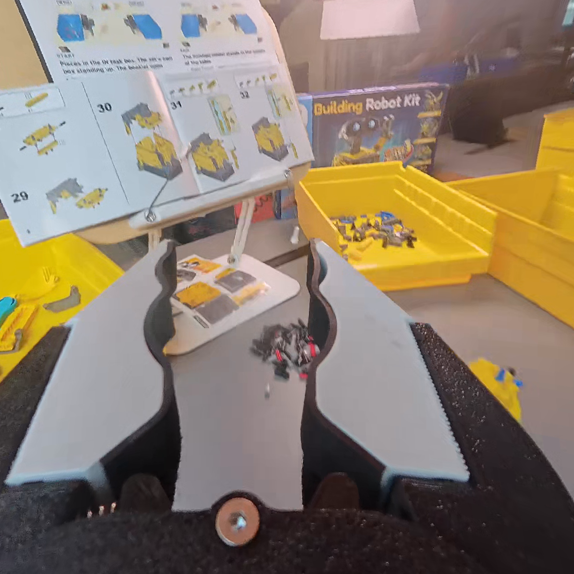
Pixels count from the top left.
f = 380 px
From the camera, how far is the point at (x=7, y=403)? Report lengths in inches. A rough figure will do. -> roughly 3in
Is the point at (x=467, y=185) further back in the scene than the point at (x=304, y=156)? -> yes
Which is at less depth: the point at (x=548, y=188) or the point at (x=437, y=396)? -> the point at (x=437, y=396)
Estimate the distance from the camera to the point at (x=137, y=297). Report lengths in inches. A rough figure will do. -> roughly 4in
is the point at (x=246, y=385) closer than 6in to the camera -> no
